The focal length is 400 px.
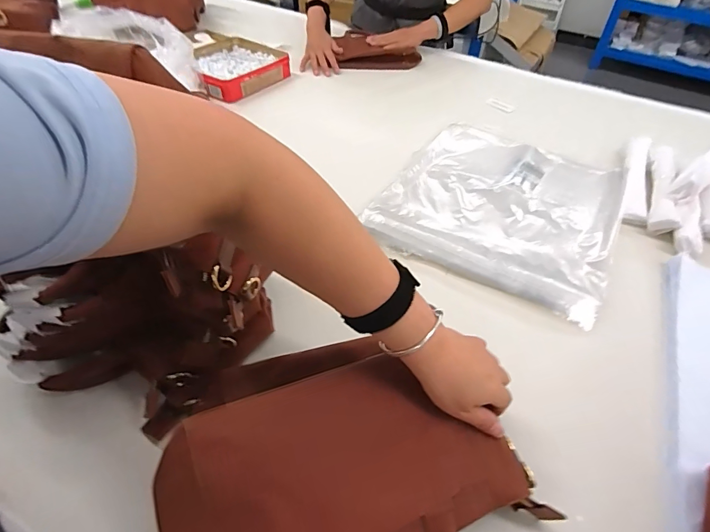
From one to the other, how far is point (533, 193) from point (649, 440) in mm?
485

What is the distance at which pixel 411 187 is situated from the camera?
2.552 feet

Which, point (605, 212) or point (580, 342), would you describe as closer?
point (580, 342)

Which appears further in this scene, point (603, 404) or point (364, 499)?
point (603, 404)

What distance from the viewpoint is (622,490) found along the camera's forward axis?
40.5 cm

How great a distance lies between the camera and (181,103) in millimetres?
246

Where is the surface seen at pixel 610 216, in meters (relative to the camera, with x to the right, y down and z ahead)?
(0.479, -0.094, 0.713)

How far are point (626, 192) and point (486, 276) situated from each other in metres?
0.396

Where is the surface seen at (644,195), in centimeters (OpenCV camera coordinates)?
(56.6, -13.8, 74.0)

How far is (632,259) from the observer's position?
64.6 cm

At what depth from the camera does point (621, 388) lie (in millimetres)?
484

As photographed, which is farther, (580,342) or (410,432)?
(580,342)

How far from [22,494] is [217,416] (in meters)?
0.249

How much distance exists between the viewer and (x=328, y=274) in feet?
1.016

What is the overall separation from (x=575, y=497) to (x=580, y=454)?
5.0 cm

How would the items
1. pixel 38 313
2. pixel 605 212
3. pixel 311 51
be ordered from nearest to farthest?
pixel 38 313 < pixel 605 212 < pixel 311 51

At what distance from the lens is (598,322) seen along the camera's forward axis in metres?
0.548

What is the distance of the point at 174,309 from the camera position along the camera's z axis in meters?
0.467

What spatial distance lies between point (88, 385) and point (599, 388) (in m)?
0.616

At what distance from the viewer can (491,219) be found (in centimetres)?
72.2

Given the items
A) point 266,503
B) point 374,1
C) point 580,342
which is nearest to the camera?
point 266,503

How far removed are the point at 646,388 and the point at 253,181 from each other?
527 millimetres

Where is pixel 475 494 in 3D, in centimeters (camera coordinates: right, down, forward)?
(10.9, 20.5, 35.4)
